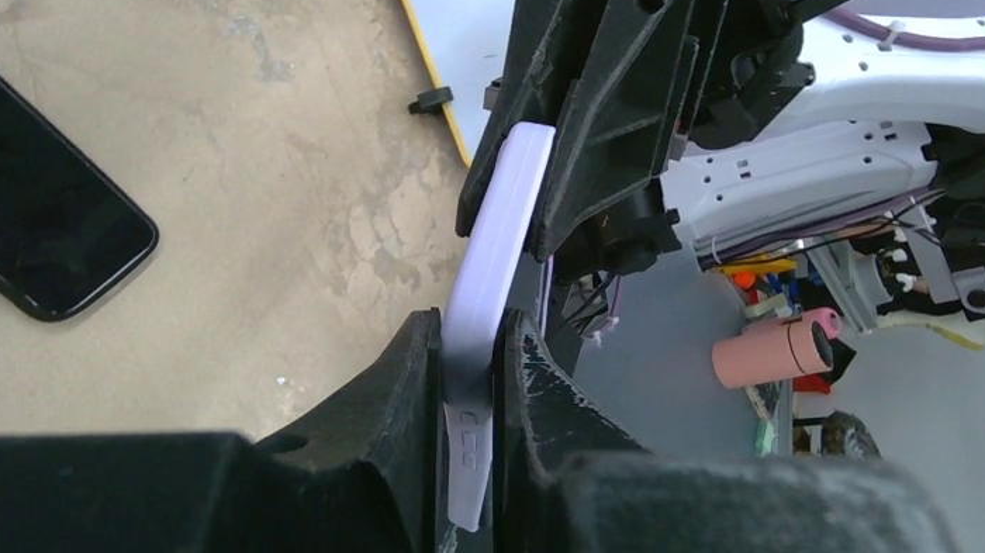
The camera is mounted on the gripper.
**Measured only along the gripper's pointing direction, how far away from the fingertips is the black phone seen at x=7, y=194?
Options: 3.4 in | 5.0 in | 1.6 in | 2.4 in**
5.0 in

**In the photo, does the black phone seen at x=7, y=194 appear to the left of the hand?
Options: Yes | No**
Yes

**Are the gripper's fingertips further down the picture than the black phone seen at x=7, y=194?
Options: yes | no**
yes

